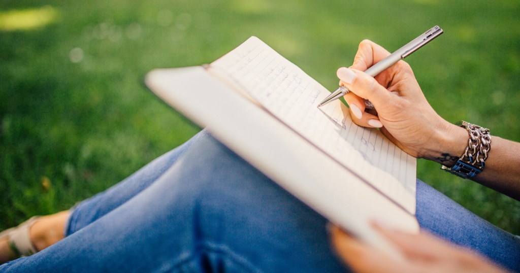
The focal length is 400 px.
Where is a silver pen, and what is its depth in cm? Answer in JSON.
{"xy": [388, 63], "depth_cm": 34.1}
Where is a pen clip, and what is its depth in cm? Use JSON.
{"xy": [423, 40], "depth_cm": 34.1}
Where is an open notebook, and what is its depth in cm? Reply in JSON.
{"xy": [297, 137], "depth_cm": 25.5}
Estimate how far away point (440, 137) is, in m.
0.328
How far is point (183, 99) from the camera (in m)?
0.224
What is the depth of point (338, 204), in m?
0.216
